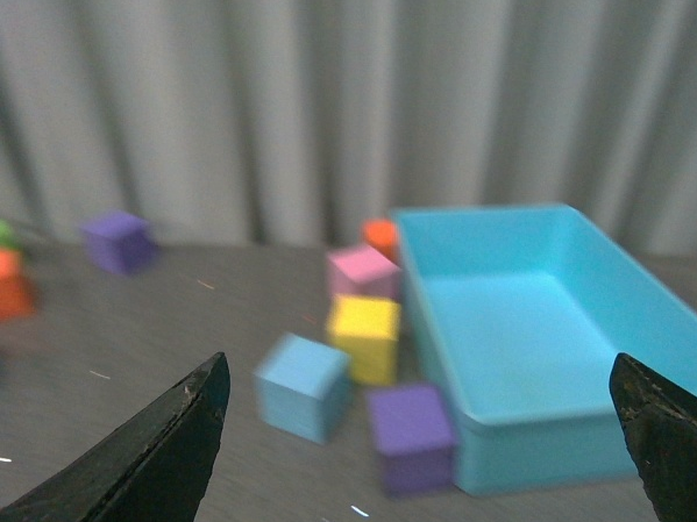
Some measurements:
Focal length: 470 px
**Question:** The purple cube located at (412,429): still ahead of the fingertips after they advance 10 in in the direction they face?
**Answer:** No

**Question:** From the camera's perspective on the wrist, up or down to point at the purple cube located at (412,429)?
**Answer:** down

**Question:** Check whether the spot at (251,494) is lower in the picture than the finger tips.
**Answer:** Yes

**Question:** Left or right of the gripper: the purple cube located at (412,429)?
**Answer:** right

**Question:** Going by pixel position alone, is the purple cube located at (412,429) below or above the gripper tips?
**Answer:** Below

